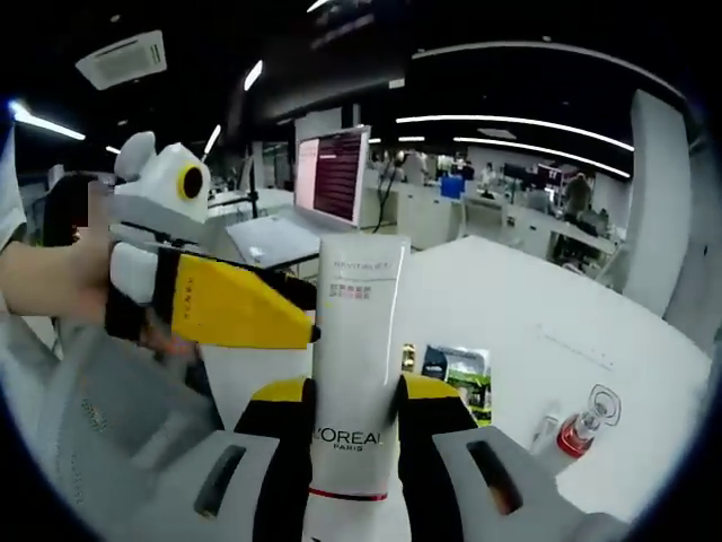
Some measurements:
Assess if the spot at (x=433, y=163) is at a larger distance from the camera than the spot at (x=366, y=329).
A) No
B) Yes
B
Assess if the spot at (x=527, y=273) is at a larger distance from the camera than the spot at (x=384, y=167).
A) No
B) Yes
A
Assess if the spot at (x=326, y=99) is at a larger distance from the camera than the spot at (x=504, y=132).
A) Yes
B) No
B
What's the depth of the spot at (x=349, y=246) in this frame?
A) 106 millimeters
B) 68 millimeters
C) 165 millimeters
A
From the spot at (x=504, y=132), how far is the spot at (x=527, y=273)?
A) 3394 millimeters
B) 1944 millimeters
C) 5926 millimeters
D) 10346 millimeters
C
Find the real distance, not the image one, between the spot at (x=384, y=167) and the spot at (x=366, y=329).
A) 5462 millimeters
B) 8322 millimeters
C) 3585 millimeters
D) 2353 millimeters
A
